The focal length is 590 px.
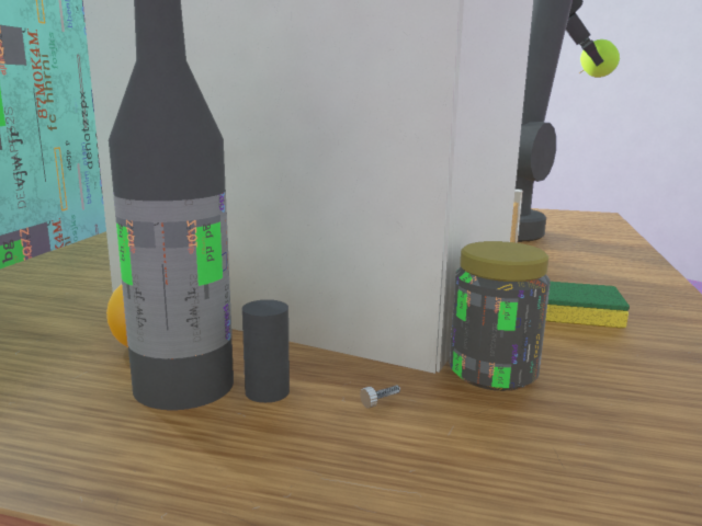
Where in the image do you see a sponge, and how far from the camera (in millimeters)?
(587, 305), 575 millimeters

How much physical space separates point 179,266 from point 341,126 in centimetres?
16.9

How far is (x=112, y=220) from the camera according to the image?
1.921ft

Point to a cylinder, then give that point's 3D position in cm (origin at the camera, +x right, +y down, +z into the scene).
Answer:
(265,351), at (-6.0, 6.2, 41.2)

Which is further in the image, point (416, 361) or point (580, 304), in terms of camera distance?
point (580, 304)

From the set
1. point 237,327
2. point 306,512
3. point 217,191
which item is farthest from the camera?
point 237,327

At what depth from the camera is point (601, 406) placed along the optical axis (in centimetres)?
43.3

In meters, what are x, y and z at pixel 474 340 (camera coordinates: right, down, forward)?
(0.092, 0.058, 0.442)

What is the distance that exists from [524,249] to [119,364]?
0.34 meters

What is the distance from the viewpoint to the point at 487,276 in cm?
42.7

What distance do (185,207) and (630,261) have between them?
0.65 meters

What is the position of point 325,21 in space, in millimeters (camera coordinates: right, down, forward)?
(-20, -182, 441)

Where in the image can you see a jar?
(499, 315)

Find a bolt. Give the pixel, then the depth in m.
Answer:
[373,397], 0.415 m

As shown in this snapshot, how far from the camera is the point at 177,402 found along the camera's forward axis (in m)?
0.41

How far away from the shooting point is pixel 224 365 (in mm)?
426

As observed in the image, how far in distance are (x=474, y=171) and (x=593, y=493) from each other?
263 mm

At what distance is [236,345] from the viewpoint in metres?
0.52

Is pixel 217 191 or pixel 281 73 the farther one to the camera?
pixel 281 73

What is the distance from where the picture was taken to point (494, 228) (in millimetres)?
613

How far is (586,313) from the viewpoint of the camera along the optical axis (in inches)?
22.75
